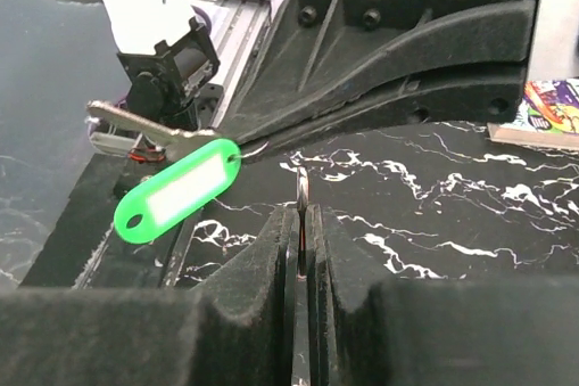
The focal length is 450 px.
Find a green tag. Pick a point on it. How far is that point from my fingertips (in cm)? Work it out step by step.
Where the fingertips would meet: pixel (290, 208), depth ≈ 14.9 cm
Green tag: pixel (179, 190), depth ≈ 14.3 cm
Forward = object depth - fingertip depth = 14.3 - 14.9 = -0.6 cm
Right of the fingertips ≈ -3.5 cm
Down from the fingertips ≈ -0.6 cm
Total distance = √(forward² + right² + down²) = √((-0.6)² + (-3.5)² + (-0.6)²) = 3.6 cm
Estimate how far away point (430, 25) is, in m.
0.162
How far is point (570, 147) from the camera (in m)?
0.575
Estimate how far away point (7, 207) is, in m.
0.451
